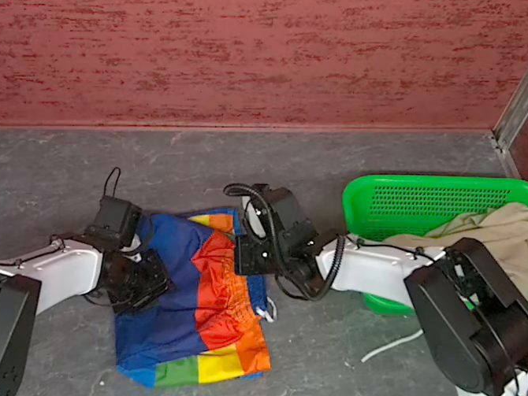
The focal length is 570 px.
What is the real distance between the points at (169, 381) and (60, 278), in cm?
31.0
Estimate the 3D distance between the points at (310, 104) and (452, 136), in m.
0.326
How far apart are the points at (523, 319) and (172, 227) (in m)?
0.582
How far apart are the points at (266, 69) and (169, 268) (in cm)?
44.6
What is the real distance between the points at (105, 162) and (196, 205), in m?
0.219
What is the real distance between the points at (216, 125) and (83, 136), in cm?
29.1
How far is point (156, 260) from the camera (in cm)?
88.9
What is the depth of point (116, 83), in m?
1.178
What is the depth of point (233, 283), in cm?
96.7
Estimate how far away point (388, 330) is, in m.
0.953
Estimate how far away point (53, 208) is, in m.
1.118
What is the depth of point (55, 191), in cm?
113.2
